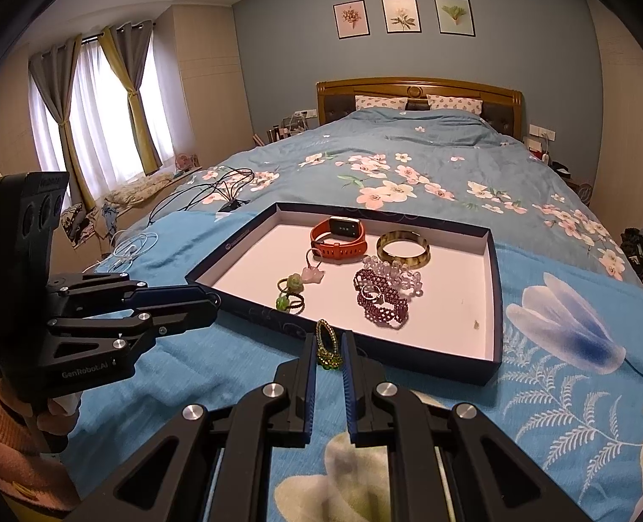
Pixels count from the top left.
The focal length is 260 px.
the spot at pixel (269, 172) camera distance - 102.9 cm.
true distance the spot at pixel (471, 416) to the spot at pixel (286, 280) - 22.3 cm.
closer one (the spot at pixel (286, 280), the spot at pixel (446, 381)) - The spot at pixel (446, 381).
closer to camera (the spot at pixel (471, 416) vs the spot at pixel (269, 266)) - The spot at pixel (471, 416).
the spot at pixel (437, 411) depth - 6.6 cm.
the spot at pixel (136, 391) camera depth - 17.1 cm.
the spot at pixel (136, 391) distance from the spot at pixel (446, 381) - 26.5 cm.
